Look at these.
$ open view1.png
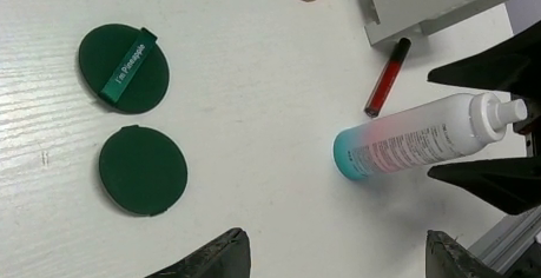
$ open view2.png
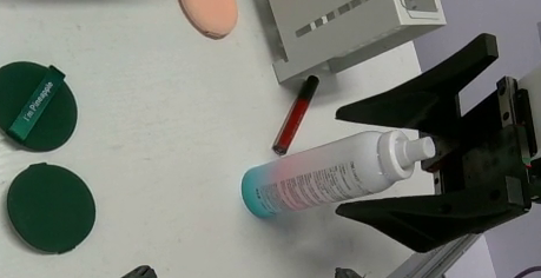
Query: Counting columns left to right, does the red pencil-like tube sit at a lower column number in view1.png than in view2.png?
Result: no
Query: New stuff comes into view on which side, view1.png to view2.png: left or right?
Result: right
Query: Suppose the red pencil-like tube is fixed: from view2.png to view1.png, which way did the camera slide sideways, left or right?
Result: left
